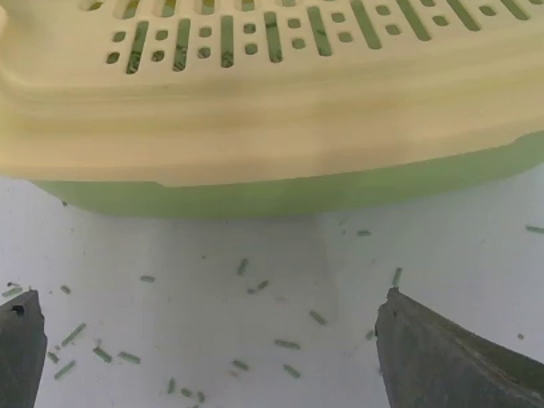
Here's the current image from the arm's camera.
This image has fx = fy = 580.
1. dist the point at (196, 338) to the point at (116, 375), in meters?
Roughly 0.033 meters
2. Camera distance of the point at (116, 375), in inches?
Roughly 8.3 inches
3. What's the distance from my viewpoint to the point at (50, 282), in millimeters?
Roughly 230 millimeters
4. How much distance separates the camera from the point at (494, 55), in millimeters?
Roughly 158 millimeters
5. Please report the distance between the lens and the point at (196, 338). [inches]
Roughly 8.6 inches
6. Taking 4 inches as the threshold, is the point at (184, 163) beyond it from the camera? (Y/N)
Y
